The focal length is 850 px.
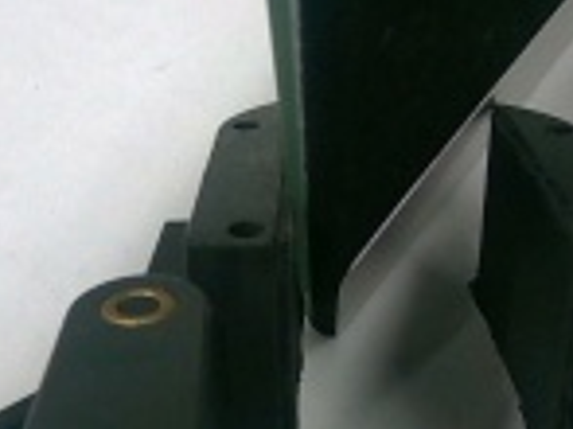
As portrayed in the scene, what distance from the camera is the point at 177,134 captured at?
0.437 feet

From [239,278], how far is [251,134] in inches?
1.16

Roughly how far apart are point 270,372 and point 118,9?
0.089m

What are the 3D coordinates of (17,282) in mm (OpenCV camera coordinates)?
(-39, 10, 126)

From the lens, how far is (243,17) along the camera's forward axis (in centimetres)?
14.2

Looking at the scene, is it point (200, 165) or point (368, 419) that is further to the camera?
point (200, 165)

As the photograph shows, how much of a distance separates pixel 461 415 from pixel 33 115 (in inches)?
3.28

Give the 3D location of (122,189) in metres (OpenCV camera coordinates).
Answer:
(-0.025, -0.004, 0.130)

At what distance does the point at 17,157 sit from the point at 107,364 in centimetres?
7.8

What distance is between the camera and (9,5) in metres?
0.153

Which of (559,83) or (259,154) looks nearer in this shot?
(259,154)

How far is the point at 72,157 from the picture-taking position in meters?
0.135

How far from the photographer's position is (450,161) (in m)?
0.111

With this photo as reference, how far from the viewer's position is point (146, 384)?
0.065 meters

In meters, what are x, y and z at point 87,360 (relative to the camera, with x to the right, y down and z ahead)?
(-0.015, 0.011, 0.067)

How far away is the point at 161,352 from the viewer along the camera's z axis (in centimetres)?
6.8

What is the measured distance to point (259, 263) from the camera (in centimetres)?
7.8

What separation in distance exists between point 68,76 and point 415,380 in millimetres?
77

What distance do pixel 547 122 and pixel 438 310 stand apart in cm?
2.9

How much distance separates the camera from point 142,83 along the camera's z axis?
139 millimetres
